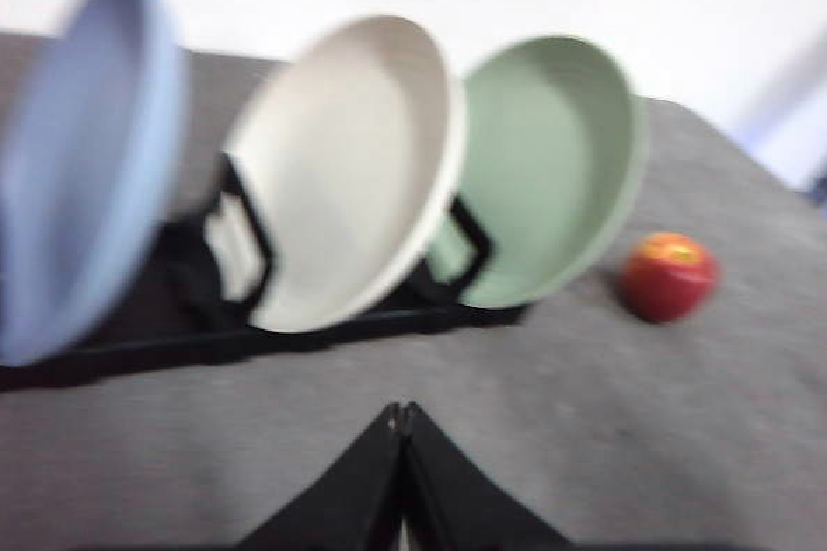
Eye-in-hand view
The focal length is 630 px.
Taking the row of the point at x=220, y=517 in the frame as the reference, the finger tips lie above it.
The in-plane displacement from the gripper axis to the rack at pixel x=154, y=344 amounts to 13.8 centimetres to the left and 7.9 centimetres down.
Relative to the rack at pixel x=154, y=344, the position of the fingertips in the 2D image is lower.
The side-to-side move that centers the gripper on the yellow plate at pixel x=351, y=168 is 3.2 centimetres to the left.
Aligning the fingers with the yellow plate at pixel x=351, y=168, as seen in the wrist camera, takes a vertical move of 0.6 centimetres up.
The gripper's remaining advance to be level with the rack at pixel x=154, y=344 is 21.0 centimetres.
